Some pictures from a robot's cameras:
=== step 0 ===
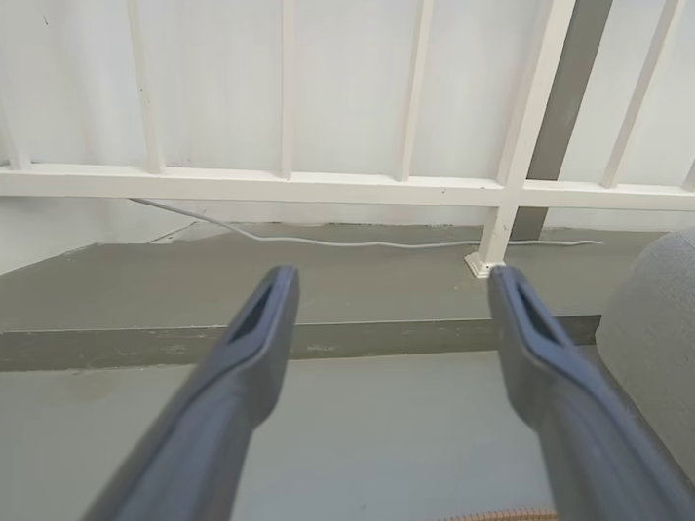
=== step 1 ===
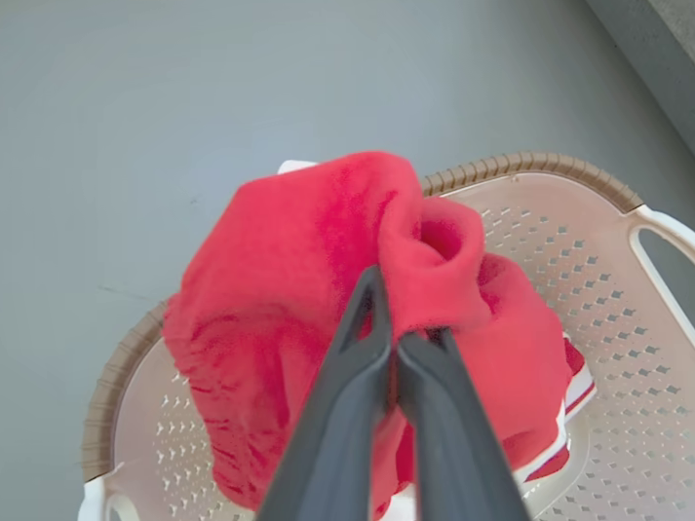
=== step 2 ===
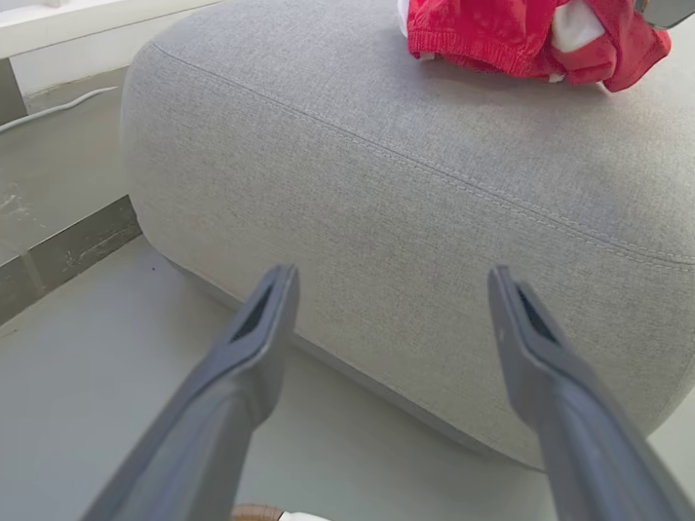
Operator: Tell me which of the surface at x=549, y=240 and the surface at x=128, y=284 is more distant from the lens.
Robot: The farther one is the surface at x=128, y=284.
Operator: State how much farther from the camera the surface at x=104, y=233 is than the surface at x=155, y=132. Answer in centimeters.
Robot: By about 20.7 centimeters.
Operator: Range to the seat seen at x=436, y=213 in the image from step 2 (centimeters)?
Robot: It's roughly 31.6 centimeters from the lens.
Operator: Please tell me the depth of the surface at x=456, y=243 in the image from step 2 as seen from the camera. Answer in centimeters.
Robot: Roughly 31.5 centimeters.
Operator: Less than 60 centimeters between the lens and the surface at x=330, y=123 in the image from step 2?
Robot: yes
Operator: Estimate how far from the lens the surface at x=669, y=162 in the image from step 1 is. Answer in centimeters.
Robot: Looks like 42.4 centimeters.
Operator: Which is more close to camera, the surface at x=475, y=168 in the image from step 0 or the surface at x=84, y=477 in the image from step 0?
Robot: Should be the surface at x=84, y=477 in the image from step 0.
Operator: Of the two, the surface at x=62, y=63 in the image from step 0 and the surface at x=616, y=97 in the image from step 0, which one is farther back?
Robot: The surface at x=616, y=97 in the image from step 0.
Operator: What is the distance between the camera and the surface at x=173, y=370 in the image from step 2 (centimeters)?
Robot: About 53.5 centimeters.
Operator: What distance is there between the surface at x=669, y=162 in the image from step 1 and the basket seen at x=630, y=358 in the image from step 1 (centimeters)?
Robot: Estimated: 26.2 centimeters.
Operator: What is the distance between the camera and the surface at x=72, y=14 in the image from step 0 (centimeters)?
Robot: Roughly 70.5 centimeters from the viewpoint.
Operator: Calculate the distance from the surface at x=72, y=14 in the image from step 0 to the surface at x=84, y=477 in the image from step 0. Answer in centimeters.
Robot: Around 64.6 centimeters.
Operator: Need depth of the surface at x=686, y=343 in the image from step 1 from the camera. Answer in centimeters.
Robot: Looks like 22.8 centimeters.
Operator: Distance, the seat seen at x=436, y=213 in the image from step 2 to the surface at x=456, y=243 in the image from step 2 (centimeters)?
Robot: About 2.5 centimeters.
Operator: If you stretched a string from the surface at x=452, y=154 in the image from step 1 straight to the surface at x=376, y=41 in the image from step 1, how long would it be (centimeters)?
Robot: I'd say 12.8 centimeters.
